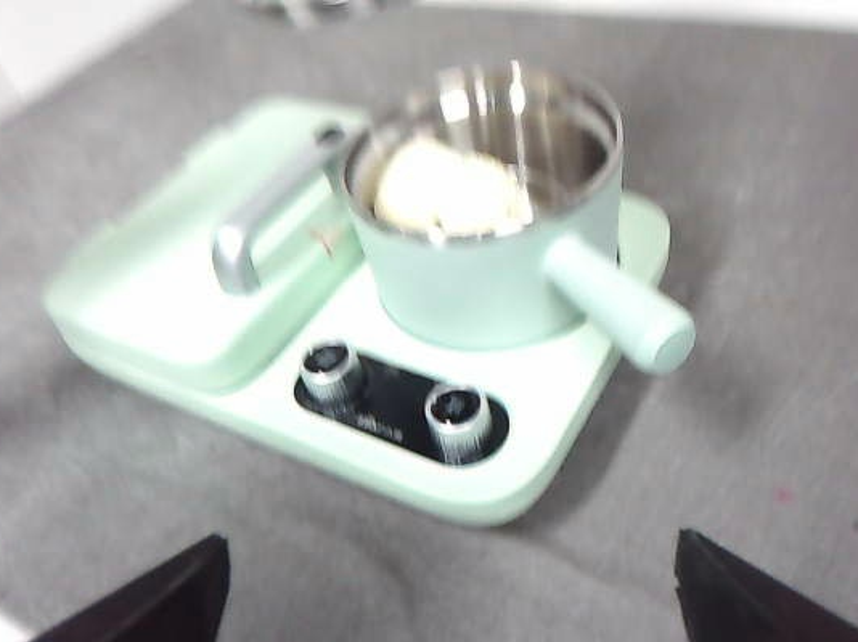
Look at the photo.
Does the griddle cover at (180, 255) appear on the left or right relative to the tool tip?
left
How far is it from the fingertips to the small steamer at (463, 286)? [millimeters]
approx. 265 mm
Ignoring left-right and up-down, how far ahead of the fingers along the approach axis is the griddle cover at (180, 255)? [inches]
approx. 14.2 in
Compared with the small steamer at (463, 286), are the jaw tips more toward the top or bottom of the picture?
bottom
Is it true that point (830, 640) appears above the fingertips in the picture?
no
